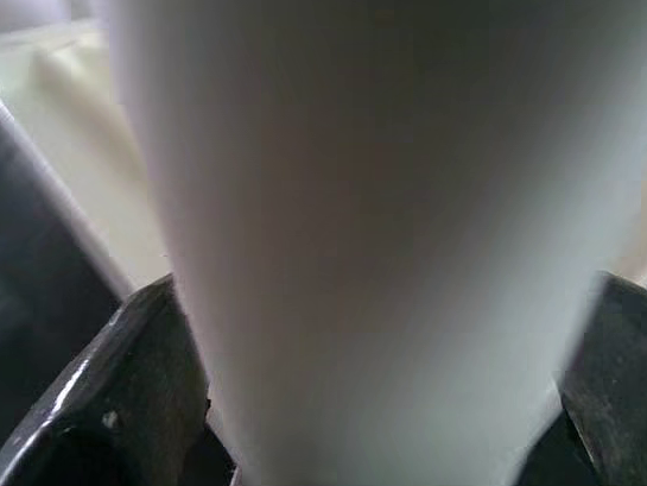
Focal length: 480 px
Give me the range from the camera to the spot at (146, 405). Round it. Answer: 0.07 metres
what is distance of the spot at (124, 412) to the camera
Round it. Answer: 0.06 metres
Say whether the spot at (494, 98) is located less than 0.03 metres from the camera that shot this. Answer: no
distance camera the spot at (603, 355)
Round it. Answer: 0.07 metres
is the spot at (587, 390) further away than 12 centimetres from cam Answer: no
